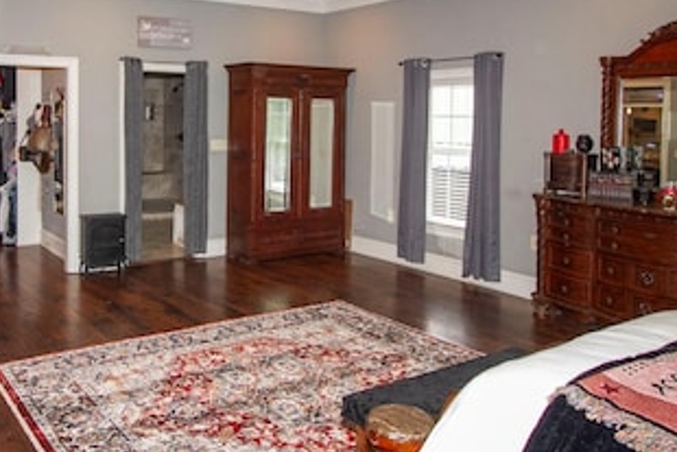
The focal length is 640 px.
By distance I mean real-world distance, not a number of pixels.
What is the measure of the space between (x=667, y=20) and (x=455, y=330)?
265 centimetres

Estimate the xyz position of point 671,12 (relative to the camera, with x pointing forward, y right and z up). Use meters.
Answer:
(4.76, 2.30, 1.53)

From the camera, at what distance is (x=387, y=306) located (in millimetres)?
5363

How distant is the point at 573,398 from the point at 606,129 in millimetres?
3783

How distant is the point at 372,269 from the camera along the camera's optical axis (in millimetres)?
6567

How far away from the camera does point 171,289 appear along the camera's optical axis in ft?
18.1

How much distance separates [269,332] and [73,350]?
1.32 metres

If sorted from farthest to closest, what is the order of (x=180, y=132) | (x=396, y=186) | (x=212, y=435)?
(x=180, y=132) > (x=396, y=186) > (x=212, y=435)

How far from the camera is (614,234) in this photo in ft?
16.0

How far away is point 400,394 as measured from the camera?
117 inches

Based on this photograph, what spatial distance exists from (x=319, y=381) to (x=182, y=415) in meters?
0.86

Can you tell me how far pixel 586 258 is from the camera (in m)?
5.07

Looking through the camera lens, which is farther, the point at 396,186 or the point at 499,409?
the point at 396,186

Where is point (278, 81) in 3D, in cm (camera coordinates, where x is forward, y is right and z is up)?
(639, -63, 148)

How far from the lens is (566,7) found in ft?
17.3

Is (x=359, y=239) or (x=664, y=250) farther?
(x=359, y=239)

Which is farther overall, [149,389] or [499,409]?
[149,389]

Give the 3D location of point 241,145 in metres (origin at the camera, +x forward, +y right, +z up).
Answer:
(6.47, -1.02, 0.84)

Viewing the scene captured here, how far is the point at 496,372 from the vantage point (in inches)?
79.6

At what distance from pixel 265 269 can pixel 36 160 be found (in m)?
2.75

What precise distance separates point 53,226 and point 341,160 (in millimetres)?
3193

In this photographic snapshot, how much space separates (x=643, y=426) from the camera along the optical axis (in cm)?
175

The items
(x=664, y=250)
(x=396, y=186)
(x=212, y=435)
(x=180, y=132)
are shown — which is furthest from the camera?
(x=180, y=132)
